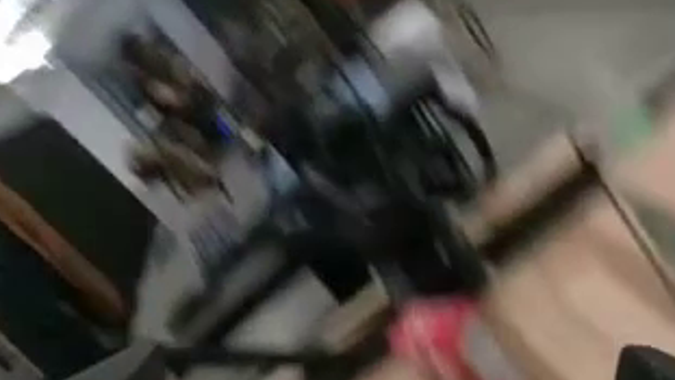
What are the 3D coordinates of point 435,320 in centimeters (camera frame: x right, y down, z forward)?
(8.3, 11.1, 59.0)

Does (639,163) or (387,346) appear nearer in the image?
(639,163)

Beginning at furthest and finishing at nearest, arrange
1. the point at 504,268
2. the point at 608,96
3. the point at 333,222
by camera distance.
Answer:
the point at 608,96
the point at 504,268
the point at 333,222

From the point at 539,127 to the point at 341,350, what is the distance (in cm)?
234.6

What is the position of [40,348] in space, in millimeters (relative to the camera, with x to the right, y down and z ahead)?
(-339, 181, 780)

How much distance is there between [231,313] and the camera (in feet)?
4.066

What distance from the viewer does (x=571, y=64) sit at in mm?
3357

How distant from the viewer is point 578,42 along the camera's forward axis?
3.496 meters

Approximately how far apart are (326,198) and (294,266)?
65.5 centimetres

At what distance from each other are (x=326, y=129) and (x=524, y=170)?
0.411 metres

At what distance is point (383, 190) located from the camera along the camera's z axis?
0.649m

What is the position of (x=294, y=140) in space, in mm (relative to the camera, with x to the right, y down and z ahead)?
(-42, -47, 692)

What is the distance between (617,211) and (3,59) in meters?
4.559

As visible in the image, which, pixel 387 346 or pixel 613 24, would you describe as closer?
pixel 387 346

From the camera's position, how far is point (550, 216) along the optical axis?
84.5cm

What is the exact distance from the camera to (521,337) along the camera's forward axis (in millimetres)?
698

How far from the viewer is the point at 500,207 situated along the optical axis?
3.063ft

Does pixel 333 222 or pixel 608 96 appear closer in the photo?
pixel 333 222

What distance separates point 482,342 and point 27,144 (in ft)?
12.244

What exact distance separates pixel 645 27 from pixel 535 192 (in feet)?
8.516

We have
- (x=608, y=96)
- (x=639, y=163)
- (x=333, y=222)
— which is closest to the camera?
(x=639, y=163)

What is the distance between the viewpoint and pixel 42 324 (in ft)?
2.541

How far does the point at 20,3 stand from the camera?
4473 mm
